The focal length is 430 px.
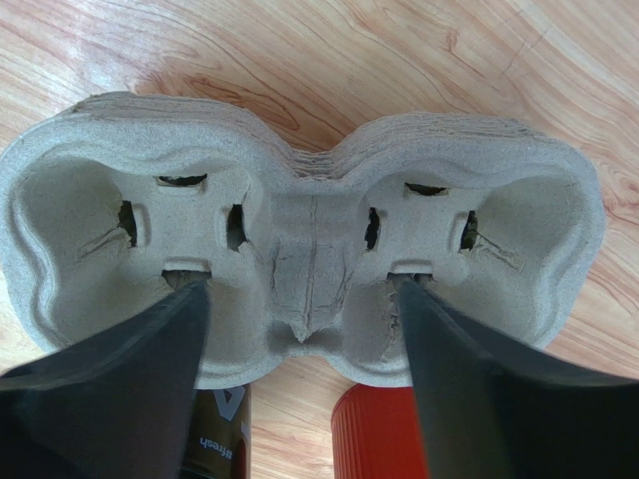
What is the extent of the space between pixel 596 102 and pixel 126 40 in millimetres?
217

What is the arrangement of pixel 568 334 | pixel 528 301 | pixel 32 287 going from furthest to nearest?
pixel 568 334, pixel 528 301, pixel 32 287

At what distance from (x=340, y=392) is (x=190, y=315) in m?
0.20

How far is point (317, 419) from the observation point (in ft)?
1.02

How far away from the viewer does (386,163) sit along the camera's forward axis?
13.5 cm

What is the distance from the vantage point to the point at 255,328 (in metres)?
0.17

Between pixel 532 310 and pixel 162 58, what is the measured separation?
19.2 cm

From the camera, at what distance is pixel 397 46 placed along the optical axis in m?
0.19

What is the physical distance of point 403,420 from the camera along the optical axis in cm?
25.8

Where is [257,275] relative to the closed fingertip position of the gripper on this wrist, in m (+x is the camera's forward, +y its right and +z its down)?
(0.022, -0.019, -0.002)

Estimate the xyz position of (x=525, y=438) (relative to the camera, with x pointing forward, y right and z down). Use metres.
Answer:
(0.063, 0.030, 0.029)

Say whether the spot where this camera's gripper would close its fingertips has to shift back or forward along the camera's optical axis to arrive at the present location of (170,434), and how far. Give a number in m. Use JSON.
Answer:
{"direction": "back", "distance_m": 0.046}

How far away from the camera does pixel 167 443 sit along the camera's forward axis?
4.00 inches

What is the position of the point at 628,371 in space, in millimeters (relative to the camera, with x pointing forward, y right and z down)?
(292, 206, 88)

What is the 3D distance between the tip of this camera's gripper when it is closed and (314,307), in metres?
0.009

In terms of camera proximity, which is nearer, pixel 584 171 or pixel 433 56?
pixel 584 171

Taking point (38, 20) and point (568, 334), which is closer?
point (38, 20)

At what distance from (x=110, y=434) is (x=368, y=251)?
0.14m

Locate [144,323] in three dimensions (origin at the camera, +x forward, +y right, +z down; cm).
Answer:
(9.9, -4.1, 2.0)

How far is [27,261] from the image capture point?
14.1cm

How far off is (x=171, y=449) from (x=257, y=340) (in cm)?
6.5

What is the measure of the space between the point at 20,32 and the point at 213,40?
0.279 feet

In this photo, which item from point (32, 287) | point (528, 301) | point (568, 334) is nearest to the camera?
point (32, 287)

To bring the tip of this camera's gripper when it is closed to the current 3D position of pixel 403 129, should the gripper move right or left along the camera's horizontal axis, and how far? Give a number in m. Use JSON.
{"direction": "right", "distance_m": 0.035}

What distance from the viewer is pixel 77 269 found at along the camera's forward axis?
0.16 m

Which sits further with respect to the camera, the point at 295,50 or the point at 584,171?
the point at 295,50

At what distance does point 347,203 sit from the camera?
0.466 feet
